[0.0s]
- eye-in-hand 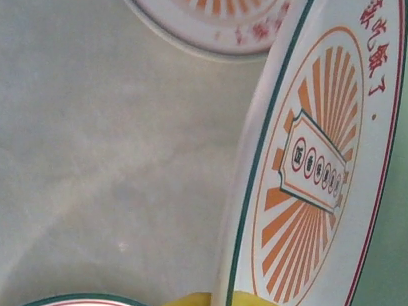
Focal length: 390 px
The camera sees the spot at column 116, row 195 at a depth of 26cm.
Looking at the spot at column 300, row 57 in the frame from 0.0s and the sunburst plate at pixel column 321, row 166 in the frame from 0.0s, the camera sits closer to the spot at column 300, row 57 in the frame from 0.0s.
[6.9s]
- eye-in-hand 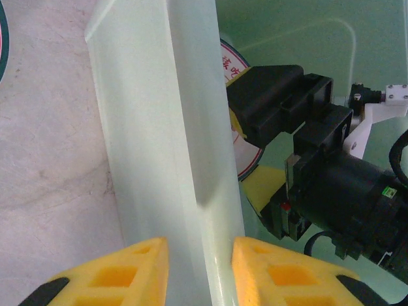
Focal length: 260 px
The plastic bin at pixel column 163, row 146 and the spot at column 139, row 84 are 4cm apart.
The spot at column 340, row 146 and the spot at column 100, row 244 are 23cm apart.
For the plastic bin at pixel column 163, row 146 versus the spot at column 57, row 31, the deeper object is the spot at column 57, row 31.
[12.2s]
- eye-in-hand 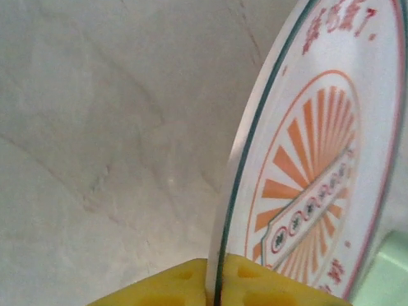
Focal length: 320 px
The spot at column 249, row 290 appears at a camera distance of 7cm.
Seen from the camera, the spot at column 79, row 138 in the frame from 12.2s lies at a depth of 10cm.
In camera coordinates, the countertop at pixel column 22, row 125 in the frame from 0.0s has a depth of 24cm.
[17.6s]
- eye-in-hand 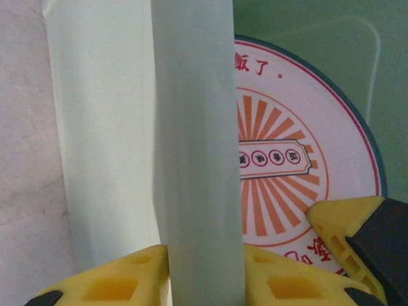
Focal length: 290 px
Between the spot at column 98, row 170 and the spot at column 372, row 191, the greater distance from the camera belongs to the spot at column 372, row 191.
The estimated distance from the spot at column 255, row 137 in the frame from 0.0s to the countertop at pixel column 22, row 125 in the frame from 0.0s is 21cm.
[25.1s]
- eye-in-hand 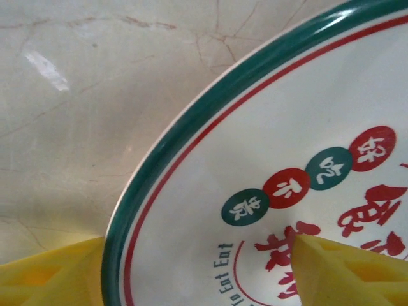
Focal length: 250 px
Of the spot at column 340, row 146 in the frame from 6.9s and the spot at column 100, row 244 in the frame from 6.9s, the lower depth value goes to the spot at column 340, row 146 in the frame from 6.9s.
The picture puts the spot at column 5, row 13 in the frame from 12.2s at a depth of 8cm.
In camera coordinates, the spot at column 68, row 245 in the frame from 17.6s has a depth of 22cm.
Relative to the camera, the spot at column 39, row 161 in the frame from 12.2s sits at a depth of 9cm.
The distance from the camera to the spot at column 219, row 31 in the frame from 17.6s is 6cm.
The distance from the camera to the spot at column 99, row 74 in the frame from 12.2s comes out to 10cm.
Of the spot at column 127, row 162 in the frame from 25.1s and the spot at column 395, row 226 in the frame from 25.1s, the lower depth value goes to the spot at column 127, row 162 in the frame from 25.1s.
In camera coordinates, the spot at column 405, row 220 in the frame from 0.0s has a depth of 27cm.
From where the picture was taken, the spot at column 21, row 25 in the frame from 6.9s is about 21cm away.
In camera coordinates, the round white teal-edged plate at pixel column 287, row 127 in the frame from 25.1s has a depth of 7cm.
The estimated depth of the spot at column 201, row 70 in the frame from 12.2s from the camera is 12cm.
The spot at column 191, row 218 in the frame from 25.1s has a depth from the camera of 8cm.
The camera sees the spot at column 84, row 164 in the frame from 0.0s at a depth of 25cm.
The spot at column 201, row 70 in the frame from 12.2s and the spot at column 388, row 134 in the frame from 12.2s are 13cm apart.
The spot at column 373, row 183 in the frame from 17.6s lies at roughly 19cm from the camera.
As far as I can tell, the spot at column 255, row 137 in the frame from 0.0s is 7cm from the camera.
